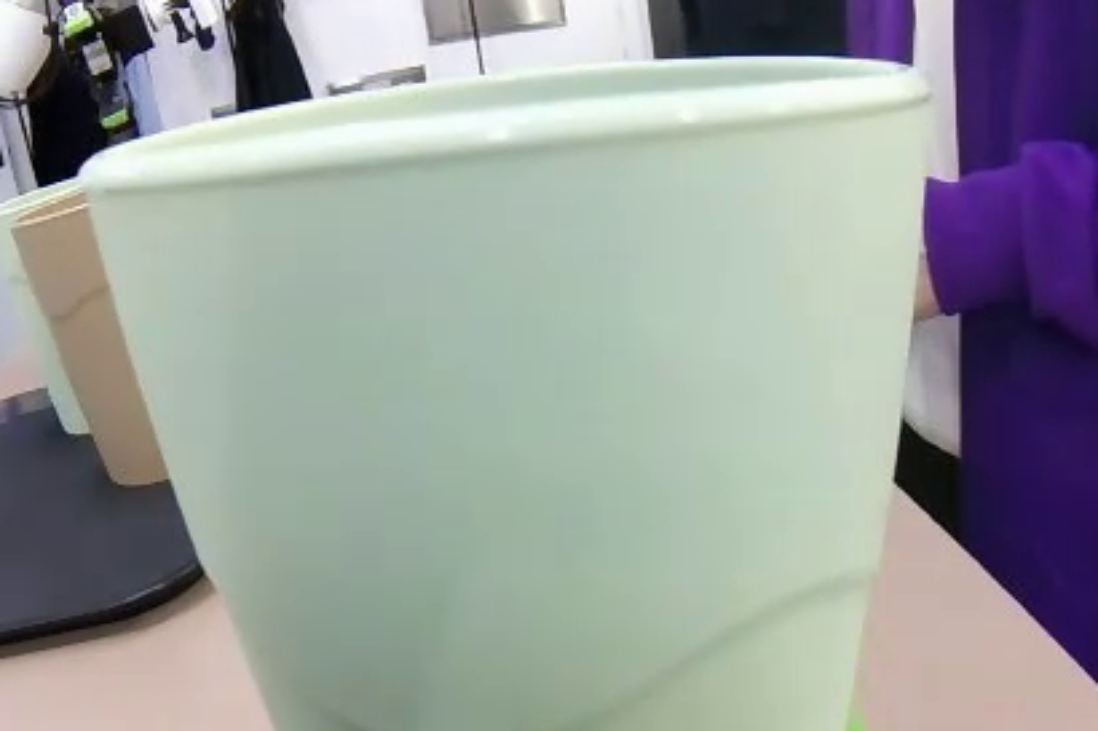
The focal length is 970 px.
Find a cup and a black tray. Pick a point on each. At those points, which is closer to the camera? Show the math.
Cup: pixel (520, 365), depth ≈ 6.1 cm
Black tray: pixel (4, 539), depth ≈ 46.8 cm
Compare the depths: 6.1 < 46.8
Closer: cup
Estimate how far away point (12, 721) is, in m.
0.33
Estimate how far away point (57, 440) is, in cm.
58.3
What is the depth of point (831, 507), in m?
0.08
